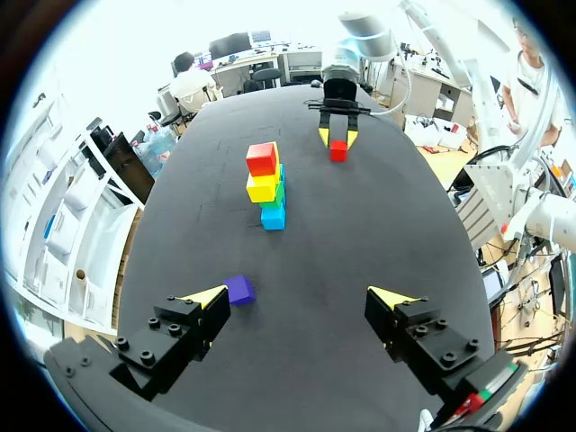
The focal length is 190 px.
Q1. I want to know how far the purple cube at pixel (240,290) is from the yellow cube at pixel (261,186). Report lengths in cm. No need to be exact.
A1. 13

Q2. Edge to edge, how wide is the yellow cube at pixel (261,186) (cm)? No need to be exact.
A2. 4

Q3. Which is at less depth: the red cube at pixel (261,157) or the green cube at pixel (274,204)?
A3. red cube

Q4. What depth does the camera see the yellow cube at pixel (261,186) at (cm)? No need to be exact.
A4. 22

